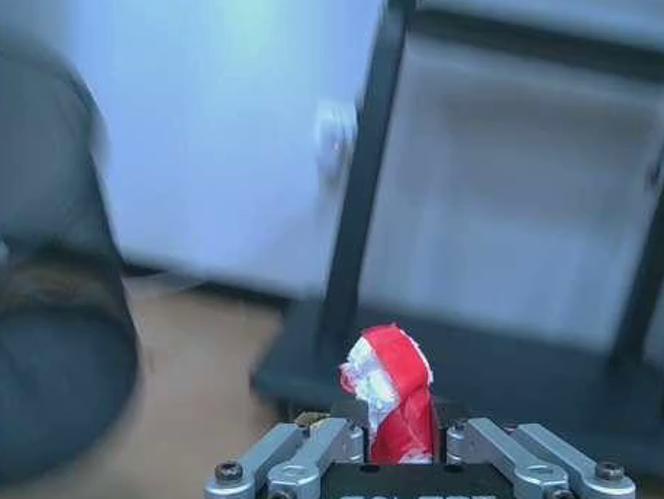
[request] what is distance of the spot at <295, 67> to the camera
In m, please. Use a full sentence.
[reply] The spot at <295, 67> is at a depth of 1.092 m.
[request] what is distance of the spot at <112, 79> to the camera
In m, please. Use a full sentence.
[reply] The spot at <112, 79> is at a depth of 1.155 m.
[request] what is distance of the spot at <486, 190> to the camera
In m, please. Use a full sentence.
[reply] The spot at <486, 190> is at a depth of 1.069 m.
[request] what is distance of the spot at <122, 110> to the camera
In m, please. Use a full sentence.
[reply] The spot at <122, 110> is at a depth of 1.163 m.
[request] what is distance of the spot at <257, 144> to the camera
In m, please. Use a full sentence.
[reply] The spot at <257, 144> is at a depth of 1.130 m.
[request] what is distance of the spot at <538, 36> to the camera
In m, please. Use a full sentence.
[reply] The spot at <538, 36> is at a depth of 0.773 m.
